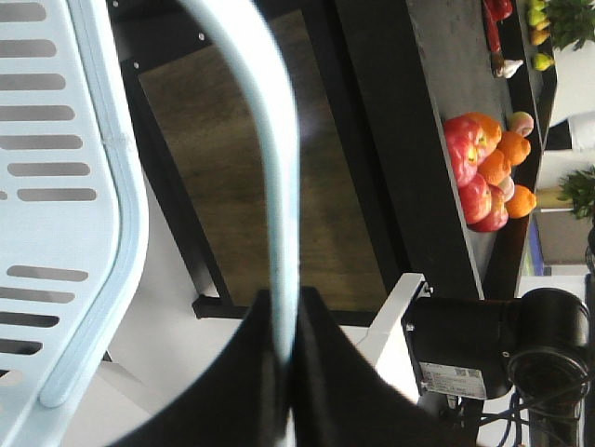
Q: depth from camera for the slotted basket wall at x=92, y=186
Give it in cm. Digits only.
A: 25.0
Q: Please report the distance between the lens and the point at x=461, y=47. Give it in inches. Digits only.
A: 46.7
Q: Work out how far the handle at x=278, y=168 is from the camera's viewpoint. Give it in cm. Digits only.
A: 8.1
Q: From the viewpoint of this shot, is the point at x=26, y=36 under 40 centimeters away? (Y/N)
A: Y
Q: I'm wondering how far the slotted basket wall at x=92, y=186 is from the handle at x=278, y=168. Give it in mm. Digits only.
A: 199
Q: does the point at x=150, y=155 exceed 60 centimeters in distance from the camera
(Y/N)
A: Y
